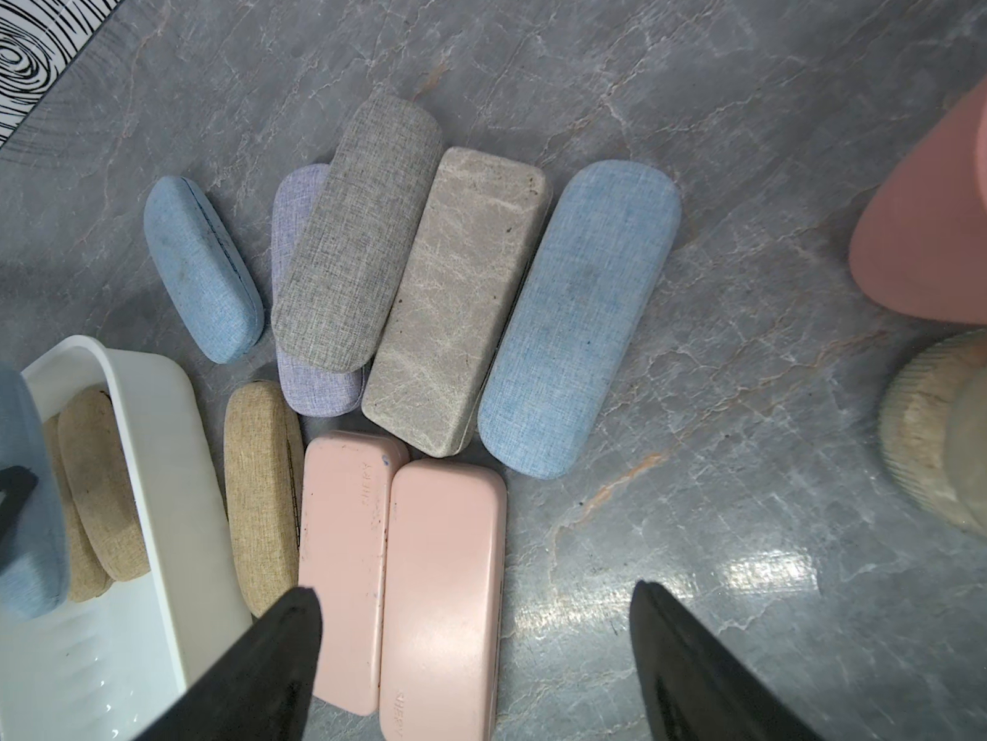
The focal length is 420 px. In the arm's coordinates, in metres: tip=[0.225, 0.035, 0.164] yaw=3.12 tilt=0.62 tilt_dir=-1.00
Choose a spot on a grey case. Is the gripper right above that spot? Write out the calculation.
Grey case: at (356, 238)
Going straight down, the gripper lands at: (579, 475)
Offset right in the image ≈ -0.115 m
Offset up in the image ≈ 0.126 m
Image right, in the arm's axes = (cos(yaw), sin(yaw)) = (cos(3.12), sin(3.12)) = (-1.000, 0.022)
Image up, in the arm's axes = (-sin(yaw), cos(yaw)) = (-0.022, -1.000)
Move = offset right · image right + offset up · image up = -0.115 · (-1.000, 0.022) + 0.126 · (-0.022, -1.000) = (0.112, -0.129) m
Target = tip + move = (0.225, 0.035) + (0.112, -0.129) = (0.337, -0.094) m
Distance to move = √(0.112² + (-0.129)²) = 0.171 m
Lined up (within 0.02 m)? 0.171 ≥ 0.02, so no
